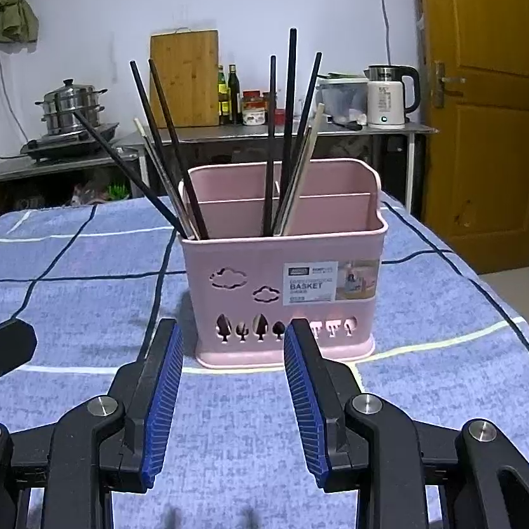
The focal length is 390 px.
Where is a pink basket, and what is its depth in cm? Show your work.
Position in the image: (249, 282)
Endpoints: (186, 268), (379, 258)
Size in the image = sqrt((379 - 186)^2 + (268 - 258)^2) = 193 px
True size ≈ 13.5 cm
Distance = focal length * true size / size in the image = 390 * 13.5 / 193 = 27.3 cm
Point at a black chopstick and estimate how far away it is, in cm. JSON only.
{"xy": [202, 227], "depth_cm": 29.1}
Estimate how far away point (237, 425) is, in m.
0.237
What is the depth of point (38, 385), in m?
0.278
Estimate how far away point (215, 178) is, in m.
0.336
